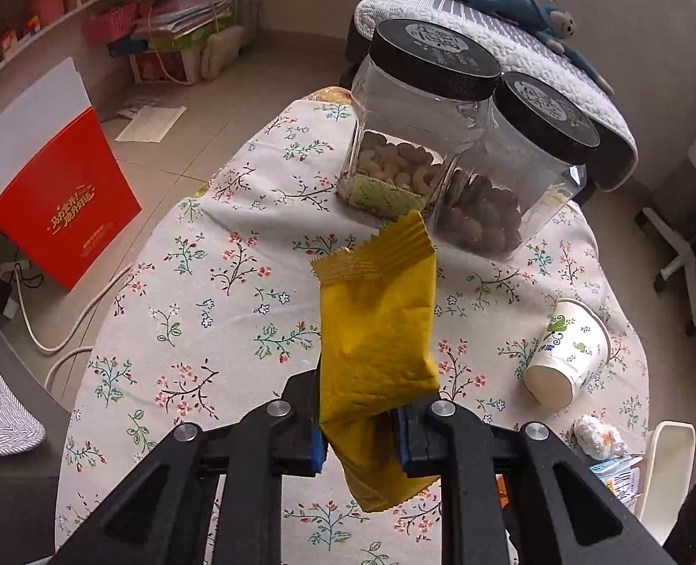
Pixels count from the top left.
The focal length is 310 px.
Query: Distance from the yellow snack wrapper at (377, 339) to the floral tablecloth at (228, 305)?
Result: 19 centimetres.
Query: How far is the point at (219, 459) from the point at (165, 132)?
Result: 88 centimetres.
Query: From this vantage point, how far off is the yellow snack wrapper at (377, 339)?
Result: 7 centimetres.
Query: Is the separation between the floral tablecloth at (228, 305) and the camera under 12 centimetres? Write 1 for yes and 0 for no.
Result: 0
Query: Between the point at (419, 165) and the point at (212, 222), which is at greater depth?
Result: The point at (212, 222).
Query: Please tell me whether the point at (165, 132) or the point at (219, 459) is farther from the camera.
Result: The point at (165, 132).
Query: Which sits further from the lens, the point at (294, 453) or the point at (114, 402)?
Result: The point at (114, 402).
